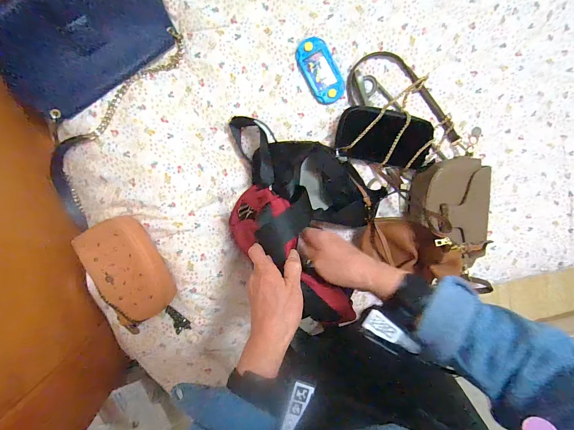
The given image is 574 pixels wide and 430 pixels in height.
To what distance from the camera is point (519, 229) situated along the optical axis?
2.230 feet

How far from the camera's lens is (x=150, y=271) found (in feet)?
1.80

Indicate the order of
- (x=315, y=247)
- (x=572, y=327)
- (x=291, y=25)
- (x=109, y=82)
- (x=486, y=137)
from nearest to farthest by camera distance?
(x=315, y=247) → (x=109, y=82) → (x=291, y=25) → (x=486, y=137) → (x=572, y=327)

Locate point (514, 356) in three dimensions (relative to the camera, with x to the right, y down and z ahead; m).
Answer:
(0.218, 0.136, 0.284)

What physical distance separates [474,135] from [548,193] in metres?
0.22

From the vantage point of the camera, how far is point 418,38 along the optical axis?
0.59m

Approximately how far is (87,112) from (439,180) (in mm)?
668

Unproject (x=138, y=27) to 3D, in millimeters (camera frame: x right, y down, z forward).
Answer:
(-267, -336, 521)

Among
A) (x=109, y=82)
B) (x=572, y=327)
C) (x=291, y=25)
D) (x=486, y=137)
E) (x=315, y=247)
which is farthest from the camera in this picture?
(x=572, y=327)

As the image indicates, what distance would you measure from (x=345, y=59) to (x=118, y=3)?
416 mm

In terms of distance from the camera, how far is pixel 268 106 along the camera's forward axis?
0.60 m

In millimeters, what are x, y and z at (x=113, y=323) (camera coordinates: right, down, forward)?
(-351, 220, 587)

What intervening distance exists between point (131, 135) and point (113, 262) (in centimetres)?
24.0

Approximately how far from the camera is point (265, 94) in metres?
0.59

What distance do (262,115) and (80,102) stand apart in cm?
32.8

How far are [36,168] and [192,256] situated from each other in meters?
0.32

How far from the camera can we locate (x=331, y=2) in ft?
1.88

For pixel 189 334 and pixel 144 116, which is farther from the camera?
pixel 189 334

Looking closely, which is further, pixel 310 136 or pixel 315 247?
pixel 310 136

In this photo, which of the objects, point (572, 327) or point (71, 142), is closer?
point (71, 142)

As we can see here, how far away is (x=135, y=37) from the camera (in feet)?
1.72

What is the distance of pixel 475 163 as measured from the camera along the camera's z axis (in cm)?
60.1

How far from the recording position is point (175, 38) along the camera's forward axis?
562 mm
